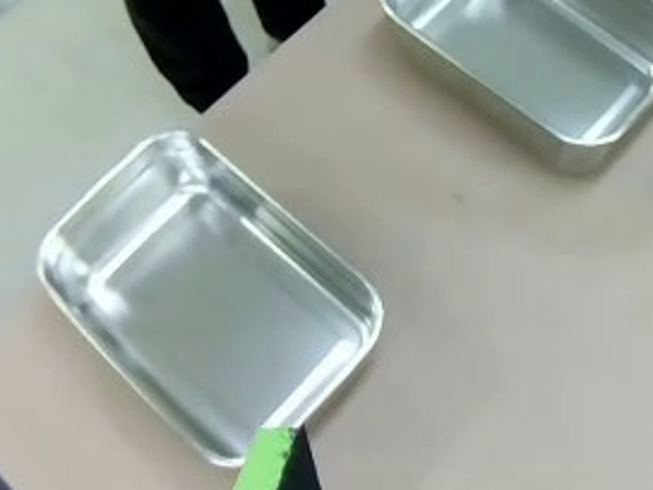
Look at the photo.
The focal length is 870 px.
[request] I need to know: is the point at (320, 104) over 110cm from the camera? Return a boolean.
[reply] False
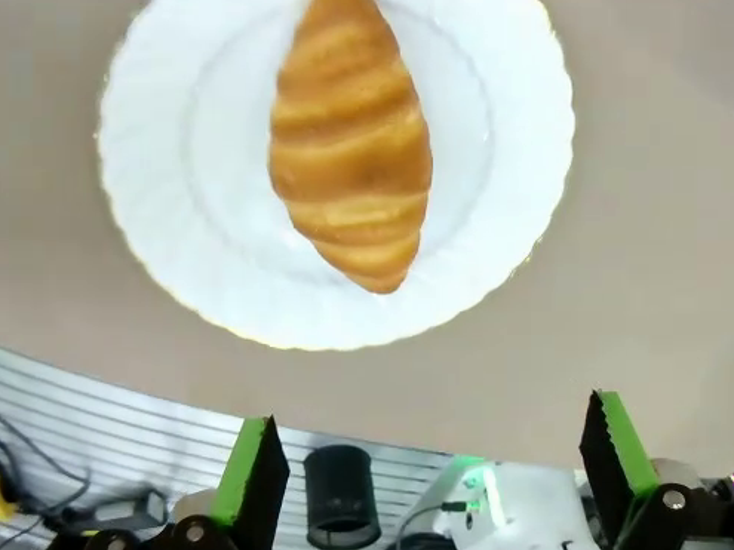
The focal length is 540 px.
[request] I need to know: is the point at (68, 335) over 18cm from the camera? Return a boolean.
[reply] True
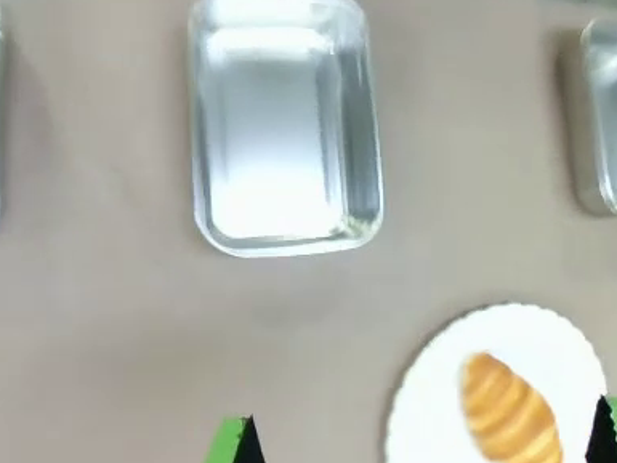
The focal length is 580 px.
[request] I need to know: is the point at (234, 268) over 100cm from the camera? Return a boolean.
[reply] False
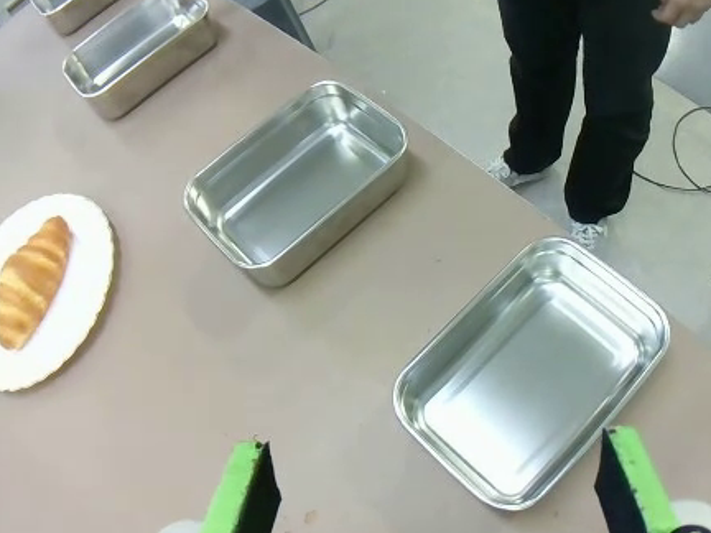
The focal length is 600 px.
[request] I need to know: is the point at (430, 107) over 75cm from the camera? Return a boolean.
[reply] True
